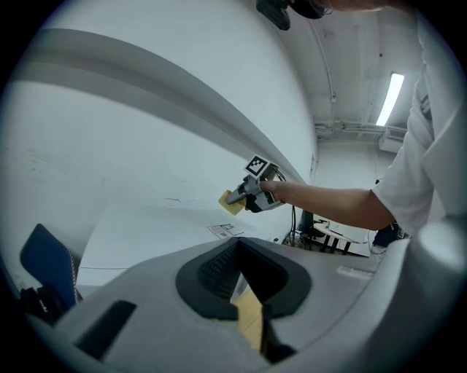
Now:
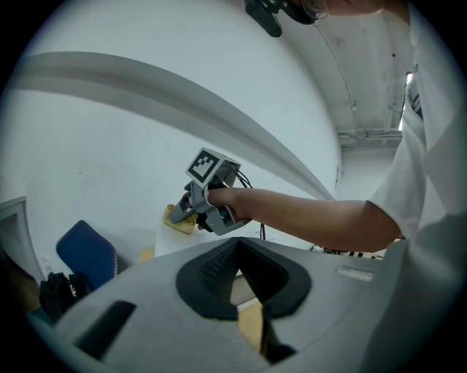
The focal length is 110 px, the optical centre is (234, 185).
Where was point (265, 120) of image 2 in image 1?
[235, 97]
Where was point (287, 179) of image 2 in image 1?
hidden
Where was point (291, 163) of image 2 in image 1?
[265, 148]
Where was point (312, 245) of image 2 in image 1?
[288, 231]
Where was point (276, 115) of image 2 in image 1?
[249, 93]
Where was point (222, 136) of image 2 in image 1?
[185, 114]
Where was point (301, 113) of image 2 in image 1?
[278, 96]
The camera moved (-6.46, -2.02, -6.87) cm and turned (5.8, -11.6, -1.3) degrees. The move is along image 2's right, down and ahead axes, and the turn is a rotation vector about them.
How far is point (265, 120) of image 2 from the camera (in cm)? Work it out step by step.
Match in image 1: (235, 97)
Lens distortion: too large to triangulate
Depth ≈ 55.7 cm
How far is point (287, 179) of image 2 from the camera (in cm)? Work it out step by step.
Match in image 1: hidden, so can't triangulate
Depth ≈ 98.7 cm
